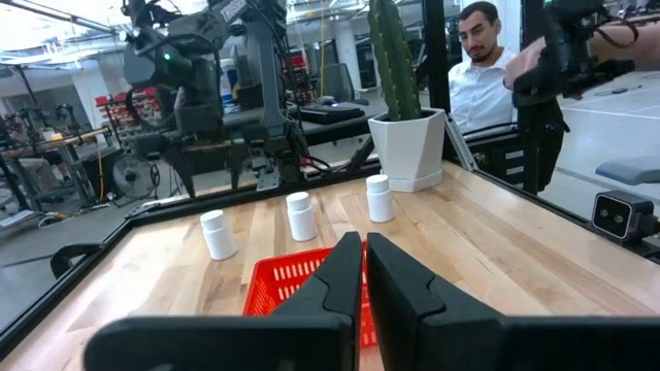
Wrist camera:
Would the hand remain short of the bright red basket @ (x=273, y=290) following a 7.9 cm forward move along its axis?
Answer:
Yes.
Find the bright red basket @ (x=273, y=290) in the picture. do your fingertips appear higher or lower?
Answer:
In the picture, the fingertips appear higher than the bright red basket @ (x=273, y=290).
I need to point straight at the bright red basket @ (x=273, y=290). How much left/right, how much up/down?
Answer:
Go 7.1 cm to the left and 15.9 cm down.
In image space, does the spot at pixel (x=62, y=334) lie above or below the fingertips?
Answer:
The spot at pixel (x=62, y=334) appears below the fingertips in the image.
